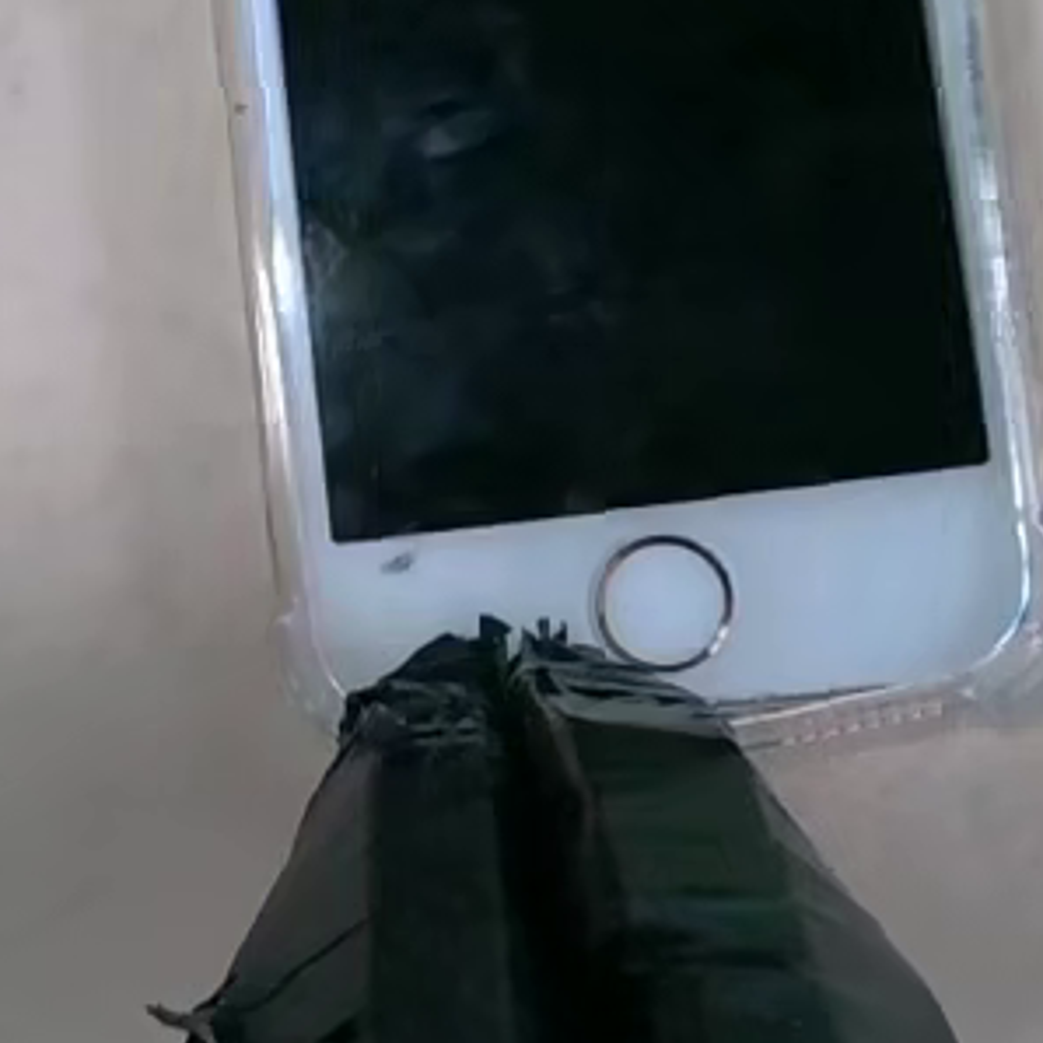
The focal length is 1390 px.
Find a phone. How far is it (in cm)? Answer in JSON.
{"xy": [628, 239], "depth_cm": 10.3}
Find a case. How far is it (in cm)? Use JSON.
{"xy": [1016, 670], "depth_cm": 10.3}
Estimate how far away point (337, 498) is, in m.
0.11
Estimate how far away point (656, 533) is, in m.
0.10
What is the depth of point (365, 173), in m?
0.10
